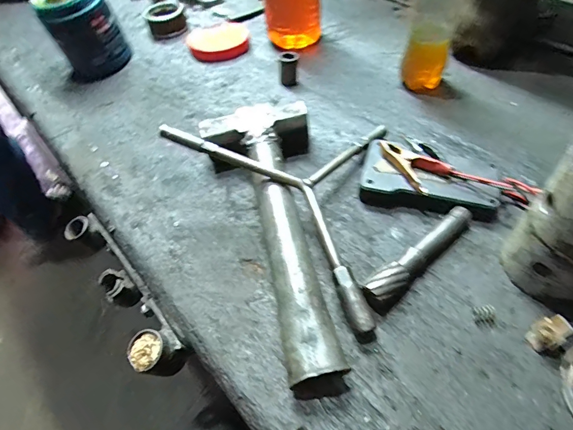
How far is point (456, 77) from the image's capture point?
0.457 meters

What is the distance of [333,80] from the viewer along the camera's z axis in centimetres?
48.2

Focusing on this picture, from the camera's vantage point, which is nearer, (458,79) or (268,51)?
(458,79)

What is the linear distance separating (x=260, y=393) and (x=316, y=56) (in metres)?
0.444

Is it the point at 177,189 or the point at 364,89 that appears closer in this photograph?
the point at 177,189

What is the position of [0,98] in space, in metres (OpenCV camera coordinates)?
(-1.601, -0.654, 2.062)

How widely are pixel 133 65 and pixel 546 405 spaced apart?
0.616m

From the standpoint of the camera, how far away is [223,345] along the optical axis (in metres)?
0.269

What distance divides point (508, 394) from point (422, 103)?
1.051 ft

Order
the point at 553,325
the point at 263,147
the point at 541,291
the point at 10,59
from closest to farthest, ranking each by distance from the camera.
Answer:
the point at 553,325, the point at 541,291, the point at 263,147, the point at 10,59

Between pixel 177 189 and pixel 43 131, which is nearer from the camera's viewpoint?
pixel 177 189

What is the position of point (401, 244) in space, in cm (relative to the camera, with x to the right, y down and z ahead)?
(9.8, 2.6, 31.4)

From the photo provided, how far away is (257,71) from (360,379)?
16.11 inches

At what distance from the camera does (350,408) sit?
240 millimetres

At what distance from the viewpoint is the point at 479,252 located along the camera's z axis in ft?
0.986

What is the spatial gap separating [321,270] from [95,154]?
0.981ft

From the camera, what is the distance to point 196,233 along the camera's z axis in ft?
1.123

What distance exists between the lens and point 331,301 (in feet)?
0.947

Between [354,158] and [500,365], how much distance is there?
215mm

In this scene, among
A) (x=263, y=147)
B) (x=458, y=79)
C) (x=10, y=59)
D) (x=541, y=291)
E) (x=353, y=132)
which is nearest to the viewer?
(x=541, y=291)

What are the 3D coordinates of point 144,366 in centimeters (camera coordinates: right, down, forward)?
(-10.5, 11.2, 27.1)

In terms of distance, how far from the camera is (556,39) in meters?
0.474

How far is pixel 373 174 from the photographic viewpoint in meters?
0.340
